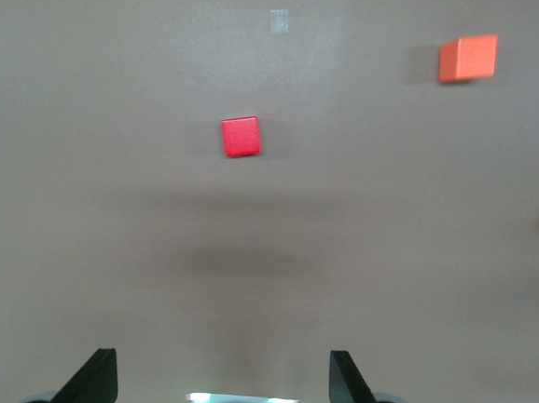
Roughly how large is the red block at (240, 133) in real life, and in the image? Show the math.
Physical size ~ 4.9 cm
Opposite edges: (239, 118), (243, 154)
Apparent size = sqrt((243 - 239)**2 + (154 - 118)**2) = 36 px
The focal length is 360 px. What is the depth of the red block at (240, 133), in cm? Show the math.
Distance from the camera = focal length * physical size / apparent size = 360 * 4.9 / 36 = 49.0 cm
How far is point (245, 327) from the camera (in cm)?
63.9
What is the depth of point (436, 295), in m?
0.62
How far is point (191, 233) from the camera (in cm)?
58.7
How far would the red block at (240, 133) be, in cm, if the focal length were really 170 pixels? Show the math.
Distance from the camera = focal length * physical size / apparent size = 170 * 4.9 / 36 = 23.1 cm
